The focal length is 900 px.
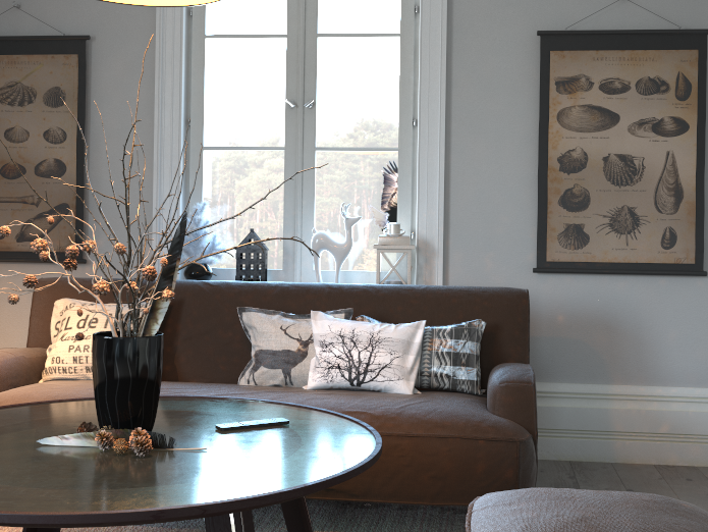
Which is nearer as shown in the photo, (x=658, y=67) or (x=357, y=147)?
(x=658, y=67)

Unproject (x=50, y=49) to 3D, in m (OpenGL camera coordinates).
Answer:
(-1.51, 1.08, -4.53)

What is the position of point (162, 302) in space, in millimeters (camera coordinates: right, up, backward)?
(-487, -91, -2321)

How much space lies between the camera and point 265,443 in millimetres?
2321

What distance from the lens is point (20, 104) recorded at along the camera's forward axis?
15.0 feet

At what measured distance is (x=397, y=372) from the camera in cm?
340

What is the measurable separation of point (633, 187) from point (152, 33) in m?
2.46

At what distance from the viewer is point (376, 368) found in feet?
11.2

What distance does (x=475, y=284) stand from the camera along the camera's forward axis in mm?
4296

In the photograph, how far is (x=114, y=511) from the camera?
1730 millimetres

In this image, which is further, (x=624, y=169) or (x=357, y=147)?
(x=357, y=147)

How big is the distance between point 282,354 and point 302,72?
61.5 inches

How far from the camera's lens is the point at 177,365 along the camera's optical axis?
3.82m

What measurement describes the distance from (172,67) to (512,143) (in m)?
1.71

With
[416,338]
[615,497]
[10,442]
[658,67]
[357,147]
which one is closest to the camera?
[615,497]

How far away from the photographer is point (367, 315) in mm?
3744

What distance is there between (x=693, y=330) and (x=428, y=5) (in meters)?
1.97

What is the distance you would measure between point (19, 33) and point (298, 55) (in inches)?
56.7

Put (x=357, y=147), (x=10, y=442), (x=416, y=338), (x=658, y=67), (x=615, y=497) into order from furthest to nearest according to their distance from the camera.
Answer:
(x=357, y=147)
(x=658, y=67)
(x=416, y=338)
(x=10, y=442)
(x=615, y=497)

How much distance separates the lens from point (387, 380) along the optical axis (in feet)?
11.1

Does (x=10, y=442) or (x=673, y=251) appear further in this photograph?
(x=673, y=251)

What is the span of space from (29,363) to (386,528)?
159 cm

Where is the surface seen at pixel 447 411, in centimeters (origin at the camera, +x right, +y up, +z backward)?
(32, -50, -310)
